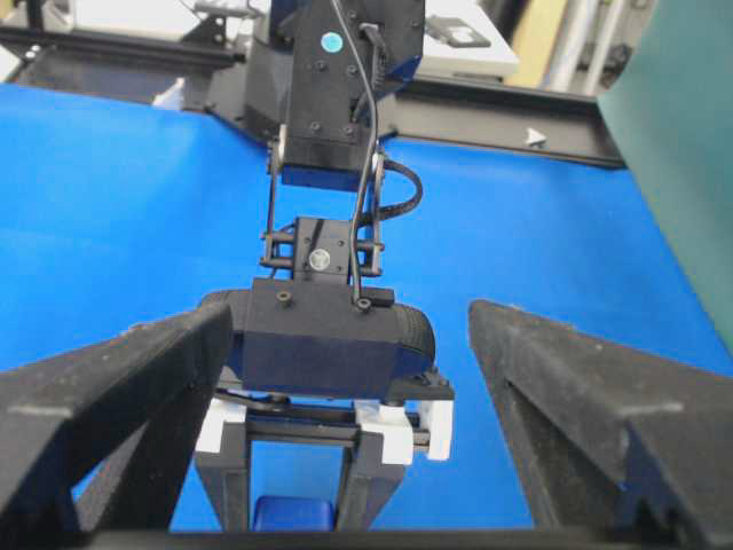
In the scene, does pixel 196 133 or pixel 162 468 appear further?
pixel 196 133

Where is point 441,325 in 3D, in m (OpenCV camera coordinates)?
(0.062, 0.032, 0.578)

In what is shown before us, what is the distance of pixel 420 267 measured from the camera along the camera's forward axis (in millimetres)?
629

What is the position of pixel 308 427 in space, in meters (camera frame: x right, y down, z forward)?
(-0.022, 0.058, 0.302)

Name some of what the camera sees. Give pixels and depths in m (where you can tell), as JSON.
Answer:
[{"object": "blue block", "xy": [294, 511]}, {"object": "black frame rail", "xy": [503, 115], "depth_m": 0.876}, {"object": "green backdrop", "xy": [688, 150], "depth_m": 0.711}]

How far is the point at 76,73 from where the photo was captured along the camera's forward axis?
819mm

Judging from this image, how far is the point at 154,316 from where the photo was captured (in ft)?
1.752

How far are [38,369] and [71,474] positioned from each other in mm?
23

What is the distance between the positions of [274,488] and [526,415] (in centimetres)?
33.4

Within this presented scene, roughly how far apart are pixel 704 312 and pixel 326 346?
1.616 feet

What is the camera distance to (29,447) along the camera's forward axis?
0.080 meters

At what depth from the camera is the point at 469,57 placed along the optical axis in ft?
3.708

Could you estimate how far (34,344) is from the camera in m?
0.492

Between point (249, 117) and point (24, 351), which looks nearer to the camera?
point (24, 351)

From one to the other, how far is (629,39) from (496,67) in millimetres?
1893

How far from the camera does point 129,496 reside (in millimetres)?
118

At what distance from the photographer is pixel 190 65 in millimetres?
866

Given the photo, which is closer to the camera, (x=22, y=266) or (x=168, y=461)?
(x=168, y=461)
